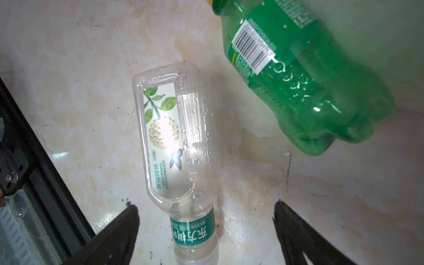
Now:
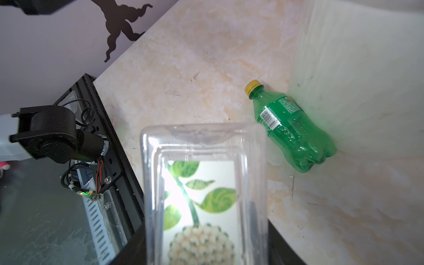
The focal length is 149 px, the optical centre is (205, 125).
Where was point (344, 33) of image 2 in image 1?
out of view
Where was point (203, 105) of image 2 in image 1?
[140, 40]
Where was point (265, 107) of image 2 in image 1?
[242, 21]
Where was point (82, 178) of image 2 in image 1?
out of view
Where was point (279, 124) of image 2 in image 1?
[271, 58]
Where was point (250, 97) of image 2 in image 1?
[215, 9]
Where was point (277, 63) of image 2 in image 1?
out of view
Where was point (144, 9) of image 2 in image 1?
out of view
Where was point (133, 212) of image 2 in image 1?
[59, 217]
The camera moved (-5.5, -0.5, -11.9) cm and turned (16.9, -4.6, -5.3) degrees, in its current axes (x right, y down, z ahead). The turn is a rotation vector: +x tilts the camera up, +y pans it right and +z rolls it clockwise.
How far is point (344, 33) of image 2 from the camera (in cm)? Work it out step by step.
In image 1: out of view, so can't triangulate
Depth ≈ 10.9 cm
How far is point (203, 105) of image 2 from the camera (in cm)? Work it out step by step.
In image 1: (140, 40)
Lens distortion: small, but non-square pixels can throw off triangulation
Depth ≈ 33.6 cm
